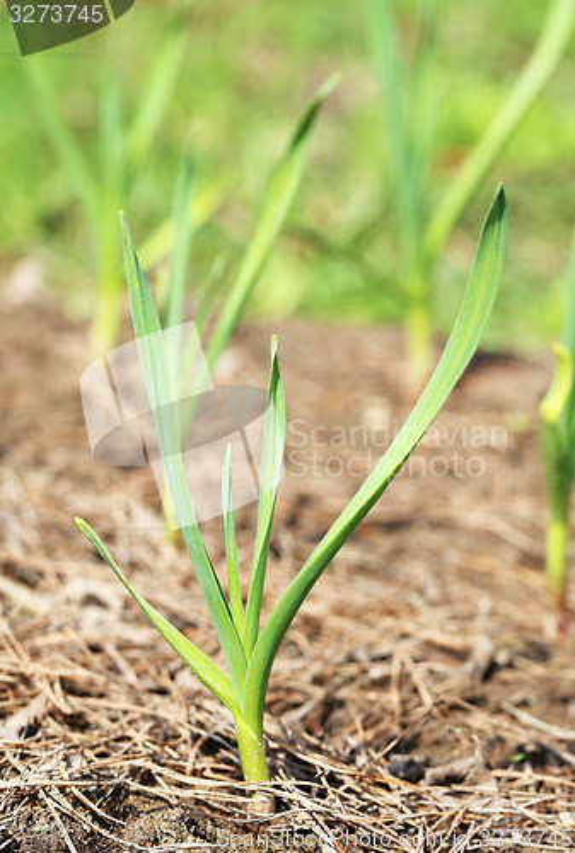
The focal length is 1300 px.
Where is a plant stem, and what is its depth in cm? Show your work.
Pixel: (108, 287)
Edges: (104, 353), (111, 205)
Size in pixels = sqrt((111 - 104)^2 + (353 - 205)^2) = 148 px
Actual size ≈ 9.6 cm
Distance = focal length * actual size / size in pixels = 1300 * 9.6 / 148 = 84.3 cm
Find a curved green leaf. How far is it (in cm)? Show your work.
Pixel: (173, 456)
Edges: (121, 217), (238, 688)
Size in pixels = sqrt((238 - 121)^2 + (688 - 217)^2) = 485 px
Actual size ≈ 17.1 cm
Distance = focal length * actual size / size in pixels = 1300 * 17.1 / 485 = 45.8 cm
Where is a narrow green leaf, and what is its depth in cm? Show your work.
Pixel: (393, 454)
Edges: (244, 715), (500, 188)
Size in pixels = sqrt((500 - 244)^2 + (715 - 188)^2) = 586 px
Actual size ≈ 20.2 cm
Distance = focal length * actual size / size in pixels = 1300 * 20.2 / 586 = 44.8 cm
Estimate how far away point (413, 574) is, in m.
0.696
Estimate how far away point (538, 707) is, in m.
0.580
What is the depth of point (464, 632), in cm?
63.7
